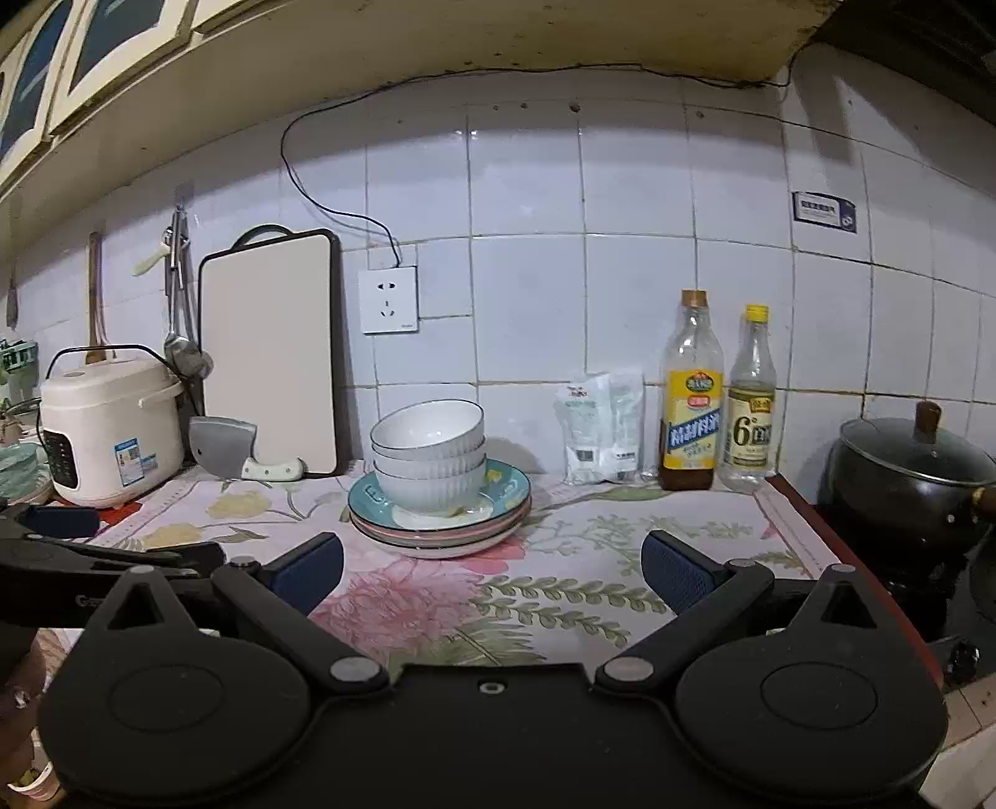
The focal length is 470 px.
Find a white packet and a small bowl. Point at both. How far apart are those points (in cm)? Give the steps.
White packet: at (582, 406), depth ≈ 59.3 cm
Small bowl: at (441, 495), depth ≈ 45.0 cm
Gap in the image plane ≈ 19.3 cm
Depth gap = 59.3 − 45.0 = 14.3 cm
Distance = √(gap in the image plane² + depth gap²) = √(19.3² + 14.3²) = 24.0 cm
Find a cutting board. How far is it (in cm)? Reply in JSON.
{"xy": [267, 299], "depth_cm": 62.5}
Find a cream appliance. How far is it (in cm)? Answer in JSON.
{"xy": [109, 417], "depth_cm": 50.4}
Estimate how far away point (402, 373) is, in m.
0.657
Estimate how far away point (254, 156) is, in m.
0.583
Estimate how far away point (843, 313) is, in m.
0.521
